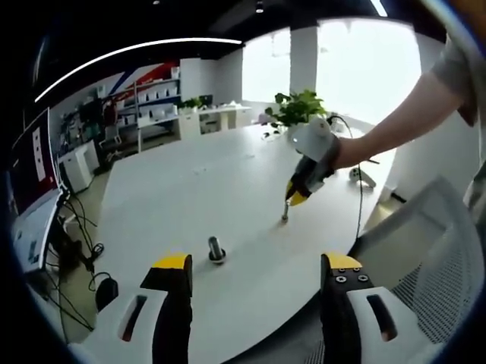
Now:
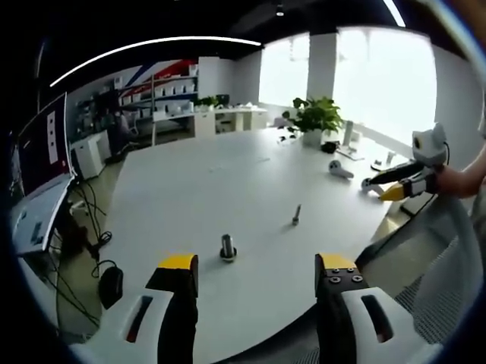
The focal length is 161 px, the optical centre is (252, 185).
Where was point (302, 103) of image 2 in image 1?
[284, 98]
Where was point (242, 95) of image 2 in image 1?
[225, 94]
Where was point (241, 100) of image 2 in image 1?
[225, 99]
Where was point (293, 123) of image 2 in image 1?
[276, 118]
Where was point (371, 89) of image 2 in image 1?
[355, 80]
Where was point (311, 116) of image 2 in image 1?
[294, 110]
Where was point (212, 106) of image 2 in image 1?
[195, 108]
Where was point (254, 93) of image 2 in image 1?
[237, 91]
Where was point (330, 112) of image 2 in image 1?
[313, 105]
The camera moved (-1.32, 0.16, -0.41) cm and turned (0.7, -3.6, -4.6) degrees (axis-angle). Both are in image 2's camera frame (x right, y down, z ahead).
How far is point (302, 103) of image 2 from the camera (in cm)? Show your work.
In image 1: (284, 98)
Lens distortion: too large to triangulate
Estimated depth ≈ 92.8 cm
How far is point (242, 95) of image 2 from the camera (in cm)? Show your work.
In image 1: (225, 94)
Lens distortion: too large to triangulate
Estimated depth ≈ 476.1 cm
